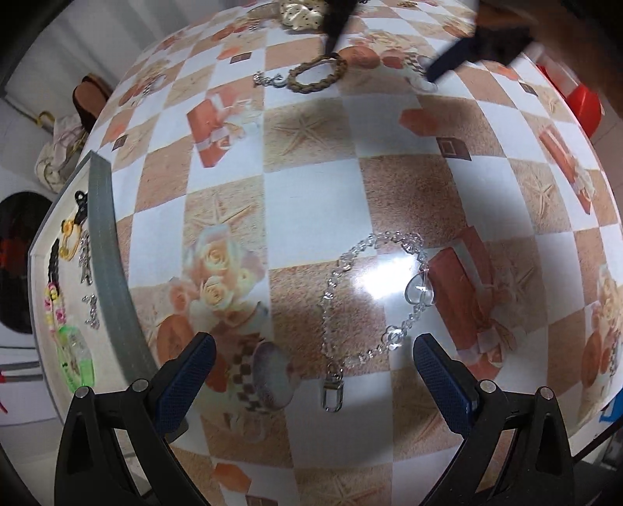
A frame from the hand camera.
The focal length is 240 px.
For the log: distance between pixel (x=233, y=417) and pixel (x=312, y=240) in inches? Answer in a sentence. -> They're about 4.9 inches apart.
Please tell me the depth of pixel (x=495, y=119) as seen from the camera. Give it in inches. Tell me briefly. -> Approximately 5.5 inches.
Where along the depth axis is pixel (x=248, y=112), counting from the camera in inches? Answer in a sentence. -> It's 6.6 inches away.
Let me know the depth of pixel (x=493, y=331). Give it in inches. Answer in a sentence. -> I'd say 4.6 inches.
I need to know if pixel (x=312, y=240) is closer than 13 inches to the camera. Answer yes or no. -> Yes.
Tell me how far it is between pixel (x=493, y=331) and pixel (x=495, y=119). Give it in inches. Answer in a sentence. -> I'd say 7.1 inches.
What depth does the camera see pixel (x=233, y=417) at in inches? Tell me briefly. -> Depth: 5.0 inches.
How far off is pixel (x=416, y=438) from whoever took this picture in inches? Tell me briefly. -> Roughly 4.3 inches.
